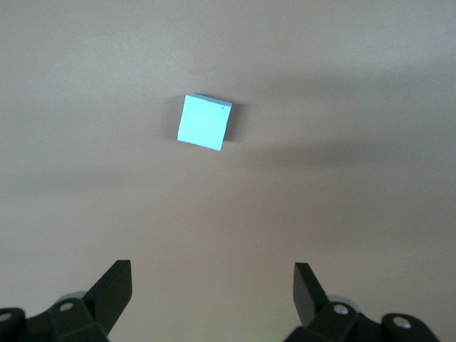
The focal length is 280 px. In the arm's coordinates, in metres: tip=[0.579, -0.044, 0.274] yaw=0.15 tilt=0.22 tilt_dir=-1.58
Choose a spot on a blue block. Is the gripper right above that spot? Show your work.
Blue block: at (204, 114)
Where the gripper would land: (229, 160)
Error right in the image ≈ -0.028 m
Error up in the image ≈ 0.076 m
Image right, in the arm's axes = (cos(yaw), sin(yaw)) = (cos(0.15), sin(0.15)) = (0.989, 0.149)
Image up, in the arm's axes = (-sin(yaw), cos(yaw)) = (-0.149, 0.989)
Move = error right · image right + error up · image up = -0.028 · (0.989, 0.149) + 0.076 · (-0.149, 0.989) = (-0.039, 0.071) m
Target = tip + move = (0.579, -0.044) + (-0.039, 0.071) = (0.540, 0.027) m
Distance to move = √((-0.039)² + 0.071²) = 0.081 m
Lined up (within 0.02 m)? 0.081 ≥ 0.02, so no
